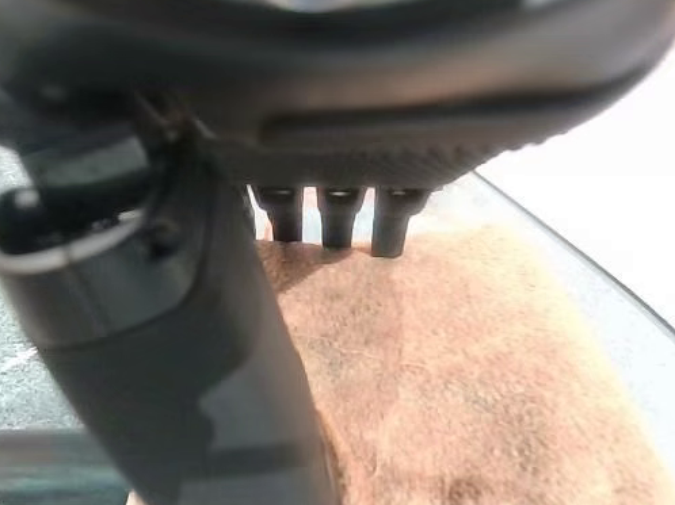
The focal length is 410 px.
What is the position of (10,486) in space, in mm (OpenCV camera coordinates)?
(-120, 86, 136)

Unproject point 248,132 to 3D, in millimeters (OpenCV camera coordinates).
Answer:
(-12, -17, 58)

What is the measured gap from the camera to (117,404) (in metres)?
0.058

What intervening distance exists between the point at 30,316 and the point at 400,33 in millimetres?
57

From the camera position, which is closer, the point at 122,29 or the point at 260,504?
the point at 122,29

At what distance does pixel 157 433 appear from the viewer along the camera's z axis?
0.063 m

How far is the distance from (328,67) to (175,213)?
2.6cm

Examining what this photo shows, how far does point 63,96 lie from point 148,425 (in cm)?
4.8

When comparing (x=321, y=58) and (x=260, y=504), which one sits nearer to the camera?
(x=321, y=58)

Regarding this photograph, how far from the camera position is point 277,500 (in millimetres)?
79

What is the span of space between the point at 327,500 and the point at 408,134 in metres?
0.081

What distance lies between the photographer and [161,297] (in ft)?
0.175

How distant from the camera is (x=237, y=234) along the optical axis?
0.066 m

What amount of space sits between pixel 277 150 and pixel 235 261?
0.72 inches

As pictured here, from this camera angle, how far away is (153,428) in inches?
2.44

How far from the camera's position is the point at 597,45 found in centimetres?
5.1

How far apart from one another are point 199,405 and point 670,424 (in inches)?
7.74

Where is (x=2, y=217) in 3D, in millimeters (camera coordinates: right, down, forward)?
(-45, -5, 53)

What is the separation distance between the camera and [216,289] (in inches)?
2.32

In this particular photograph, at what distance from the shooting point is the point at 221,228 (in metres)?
0.061
